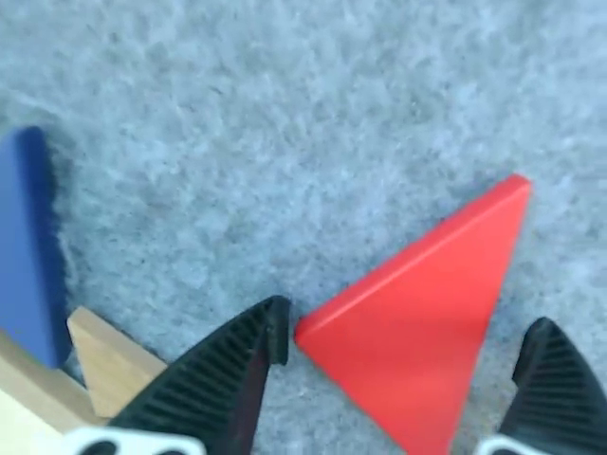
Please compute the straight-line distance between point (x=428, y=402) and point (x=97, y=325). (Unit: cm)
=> 9.3 cm.
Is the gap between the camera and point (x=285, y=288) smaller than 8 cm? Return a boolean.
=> False
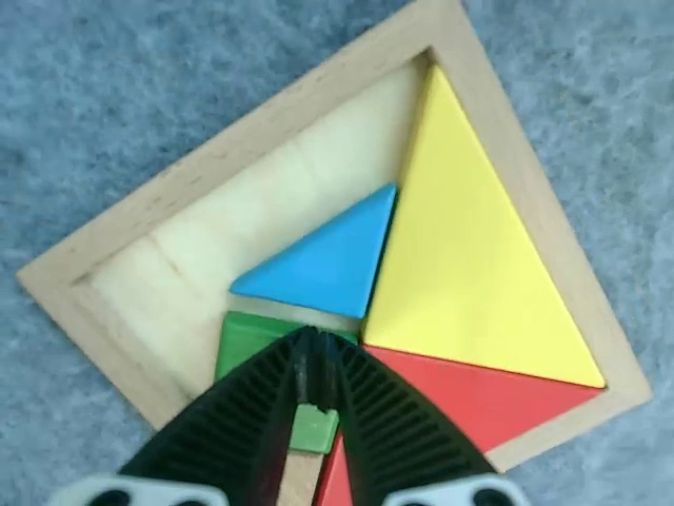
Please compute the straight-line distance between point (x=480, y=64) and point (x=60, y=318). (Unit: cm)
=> 11.7 cm.
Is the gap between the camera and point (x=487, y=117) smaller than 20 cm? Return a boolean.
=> True
